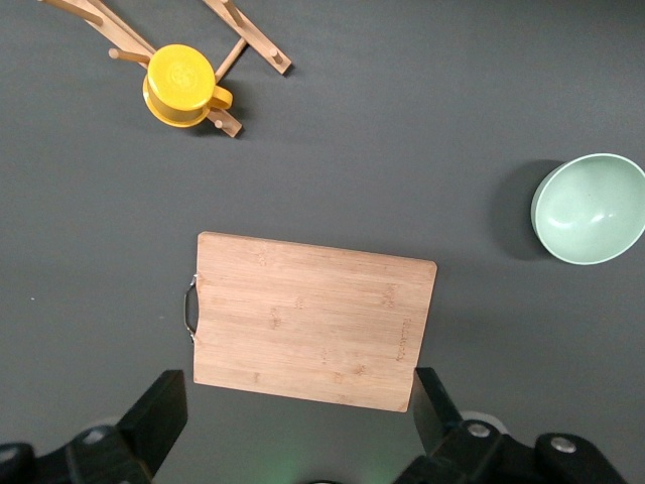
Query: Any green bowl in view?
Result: yes
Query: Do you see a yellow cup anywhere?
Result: yes
